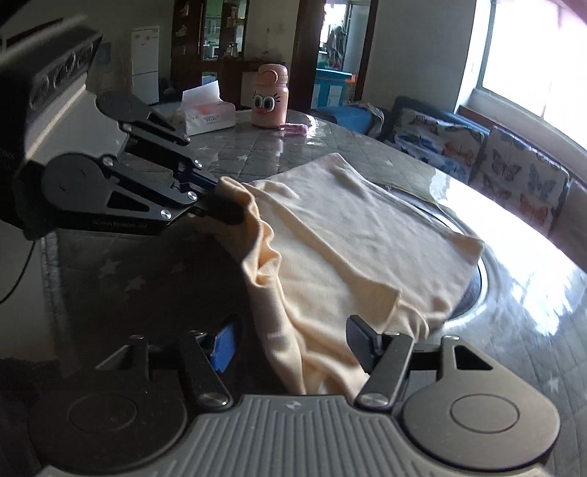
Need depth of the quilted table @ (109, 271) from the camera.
219 mm
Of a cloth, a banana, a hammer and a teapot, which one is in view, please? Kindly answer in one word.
Cloth
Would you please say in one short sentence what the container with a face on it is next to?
It is next to the tissue box.
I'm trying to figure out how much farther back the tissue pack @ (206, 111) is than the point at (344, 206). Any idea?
147 mm
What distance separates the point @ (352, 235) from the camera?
305 mm
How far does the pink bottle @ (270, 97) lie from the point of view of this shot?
529 mm
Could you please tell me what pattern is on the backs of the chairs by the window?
Butterflies
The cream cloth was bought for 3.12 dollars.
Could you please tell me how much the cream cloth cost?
3.12 dollars
